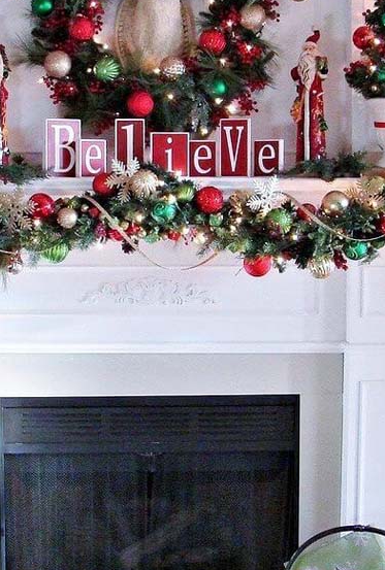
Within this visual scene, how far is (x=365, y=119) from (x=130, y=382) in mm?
1086

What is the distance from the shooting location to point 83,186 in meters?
2.65

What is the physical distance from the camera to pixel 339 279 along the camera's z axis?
2883 millimetres

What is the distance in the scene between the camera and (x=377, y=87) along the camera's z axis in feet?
8.61

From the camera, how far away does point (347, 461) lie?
292 cm

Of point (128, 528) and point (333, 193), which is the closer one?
point (333, 193)

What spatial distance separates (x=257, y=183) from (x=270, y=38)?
0.52m

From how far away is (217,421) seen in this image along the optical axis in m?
2.96

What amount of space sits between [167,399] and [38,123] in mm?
950

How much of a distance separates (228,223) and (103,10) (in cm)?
80

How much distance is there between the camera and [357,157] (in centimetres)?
272

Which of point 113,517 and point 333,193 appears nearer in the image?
point 333,193

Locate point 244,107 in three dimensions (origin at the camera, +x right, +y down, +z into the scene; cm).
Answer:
(16, -53, 276)

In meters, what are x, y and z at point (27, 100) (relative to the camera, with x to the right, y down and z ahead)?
(-0.51, -0.57, 2.78)

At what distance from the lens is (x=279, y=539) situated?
9.98 ft

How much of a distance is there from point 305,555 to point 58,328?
1003mm

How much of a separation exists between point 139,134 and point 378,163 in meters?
0.71

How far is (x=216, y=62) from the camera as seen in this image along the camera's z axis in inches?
105

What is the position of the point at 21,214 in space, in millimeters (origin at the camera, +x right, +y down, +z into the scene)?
(-467, -191, 2495)

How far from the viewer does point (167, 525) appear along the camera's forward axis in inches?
119
